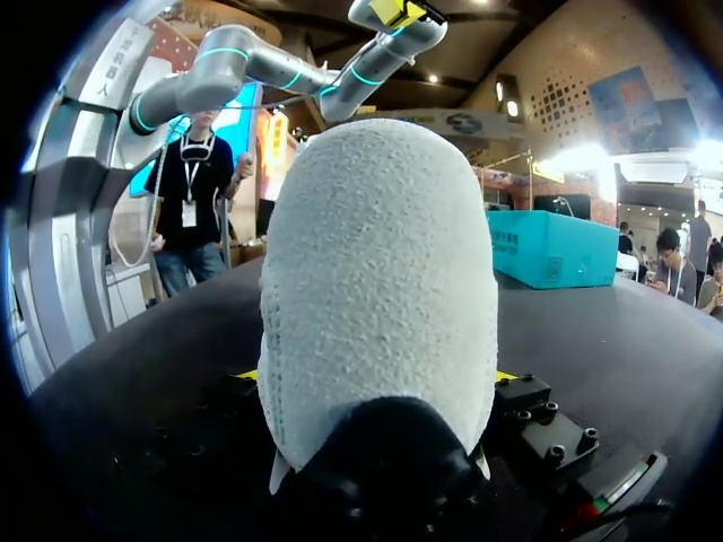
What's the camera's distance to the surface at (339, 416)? The camera is 0.047 meters from the surface at (339, 416).
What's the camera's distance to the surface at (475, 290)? The camera is 0.057 meters from the surface at (475, 290).
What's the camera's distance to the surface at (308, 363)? The camera is 0.050 meters from the surface at (308, 363).
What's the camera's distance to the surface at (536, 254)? The camera is 0.361 meters from the surface at (536, 254).
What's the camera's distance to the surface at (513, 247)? The camera is 0.432 meters from the surface at (513, 247).
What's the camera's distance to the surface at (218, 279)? The camera is 0.416 meters from the surface at (218, 279).
